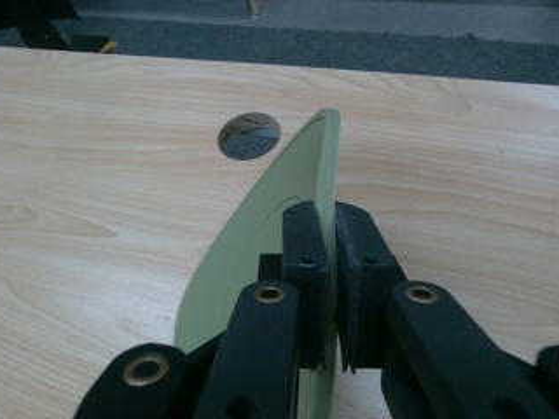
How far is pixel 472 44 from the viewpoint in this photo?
1.180m

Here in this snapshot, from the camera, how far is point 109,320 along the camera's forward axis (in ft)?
0.751

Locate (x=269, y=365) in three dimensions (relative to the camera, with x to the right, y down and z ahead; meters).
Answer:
(-0.001, 0.022, 0.053)

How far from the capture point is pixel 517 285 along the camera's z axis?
20.2cm

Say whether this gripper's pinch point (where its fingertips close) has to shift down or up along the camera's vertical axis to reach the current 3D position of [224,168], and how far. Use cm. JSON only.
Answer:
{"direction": "up", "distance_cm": 3.6}

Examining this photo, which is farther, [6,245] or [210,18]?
[210,18]

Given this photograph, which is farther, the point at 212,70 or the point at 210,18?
the point at 210,18

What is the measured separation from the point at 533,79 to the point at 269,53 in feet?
2.700

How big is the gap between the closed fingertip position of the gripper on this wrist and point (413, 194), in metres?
0.151

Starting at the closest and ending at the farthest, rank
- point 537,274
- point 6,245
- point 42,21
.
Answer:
point 537,274 → point 6,245 → point 42,21

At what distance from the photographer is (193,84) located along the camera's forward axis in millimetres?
338

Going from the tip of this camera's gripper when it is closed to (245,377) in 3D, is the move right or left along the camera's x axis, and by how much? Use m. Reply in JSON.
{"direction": "left", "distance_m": 0.016}

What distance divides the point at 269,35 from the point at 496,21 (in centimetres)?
76.4

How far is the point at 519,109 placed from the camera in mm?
266

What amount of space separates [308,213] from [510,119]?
0.234 m

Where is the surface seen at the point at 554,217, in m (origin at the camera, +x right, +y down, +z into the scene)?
(0.163, 0.005, 0.219)

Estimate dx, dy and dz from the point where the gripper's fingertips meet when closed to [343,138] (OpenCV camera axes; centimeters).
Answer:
(3.5, -5.8, 16.5)

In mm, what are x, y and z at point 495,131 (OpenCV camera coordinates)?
(150, -54, 259)

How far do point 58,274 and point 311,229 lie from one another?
0.226 m

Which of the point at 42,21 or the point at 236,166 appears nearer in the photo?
the point at 236,166

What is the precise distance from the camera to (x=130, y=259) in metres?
0.250

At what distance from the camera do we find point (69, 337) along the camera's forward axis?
22.7 centimetres

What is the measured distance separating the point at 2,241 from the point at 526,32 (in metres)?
1.454

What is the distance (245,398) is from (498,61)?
4.436 ft

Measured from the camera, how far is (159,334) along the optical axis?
0.719 feet

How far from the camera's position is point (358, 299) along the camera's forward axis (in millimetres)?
75

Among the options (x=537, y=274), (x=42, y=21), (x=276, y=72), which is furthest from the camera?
(x=42, y=21)
